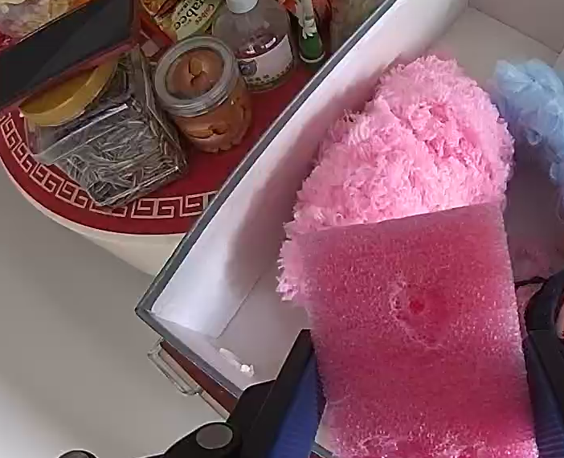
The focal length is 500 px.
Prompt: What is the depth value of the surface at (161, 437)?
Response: Approximately 85.8 cm.

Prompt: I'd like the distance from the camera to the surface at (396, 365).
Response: Approximately 10.3 cm.

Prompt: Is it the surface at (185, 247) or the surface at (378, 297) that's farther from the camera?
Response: The surface at (185, 247).

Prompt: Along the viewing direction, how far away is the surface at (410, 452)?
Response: Approximately 10.1 cm.

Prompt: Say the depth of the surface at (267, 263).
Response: Approximately 26.8 cm.

